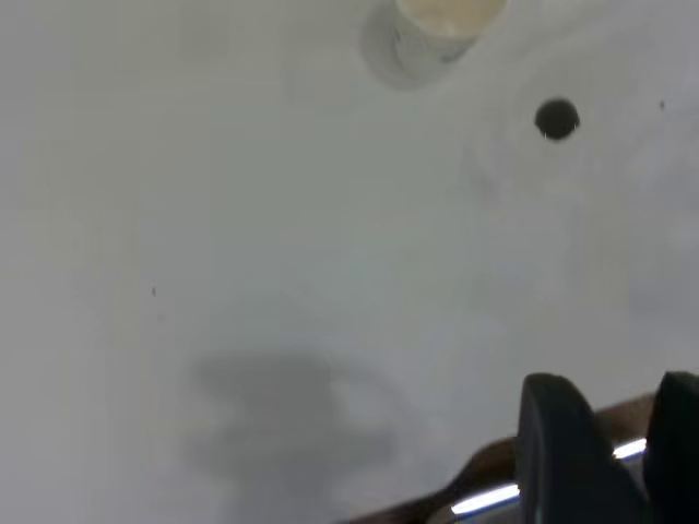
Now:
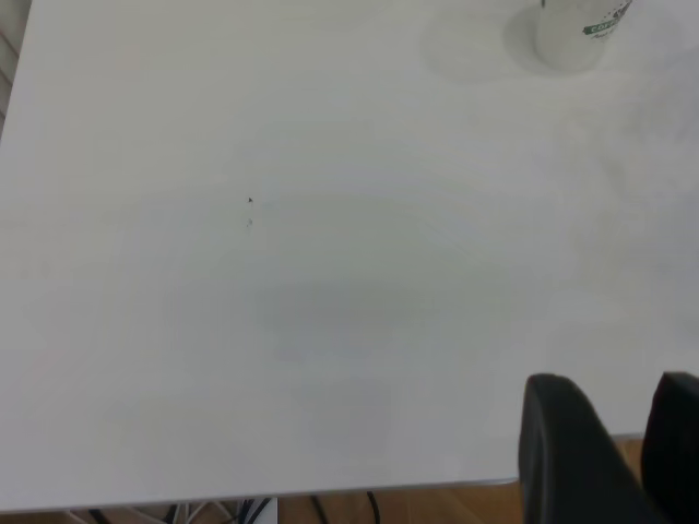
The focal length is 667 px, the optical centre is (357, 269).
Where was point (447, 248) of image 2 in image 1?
[346, 304]
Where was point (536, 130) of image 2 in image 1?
[405, 158]
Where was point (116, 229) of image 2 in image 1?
[28, 358]
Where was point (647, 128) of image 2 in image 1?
[506, 134]
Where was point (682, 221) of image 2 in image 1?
[546, 229]
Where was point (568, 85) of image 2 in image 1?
[427, 99]
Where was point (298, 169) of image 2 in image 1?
[187, 252]
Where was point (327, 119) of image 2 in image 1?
[200, 187]
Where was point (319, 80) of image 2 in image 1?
[180, 141]
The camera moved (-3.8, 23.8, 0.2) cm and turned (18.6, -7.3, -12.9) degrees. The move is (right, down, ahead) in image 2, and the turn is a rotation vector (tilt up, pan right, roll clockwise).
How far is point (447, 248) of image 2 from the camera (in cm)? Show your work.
In image 1: (346, 304)
Lens distortion: small
Corrected for the turn = (346, 304) rotated by (-18.6, 7.3, 12.9) degrees = (400, 539)
Parallax in y = 539 - 248 = 291 px
Pixels from centre = 539 - 269 = 270 px
Depth = (focal length · move down - pixels from centre · move ahead) / parallax = (667 · 23.8 - 270 · 0.2) / 291 = (15874.6 - 54) / 291 = 15820.6 / 291 = 54.4 cm
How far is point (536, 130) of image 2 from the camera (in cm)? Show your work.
In image 1: (405, 158)
Lens distortion: small
Corrected for the turn = (405, 158) rotated by (-18.6, 7.3, 12.9) degrees = (491, 399)
Parallax in y = 399 - 130 = 269 px
Pixels from centre = 399 - 269 = 130 px
Depth = (focal length · move down - pixels from centre · move ahead) / parallax = (667 · 23.8 - 130 · 0.2) / 269 = (15874.6 - 26) / 269 = 15848.6 / 269 = 58.9 cm
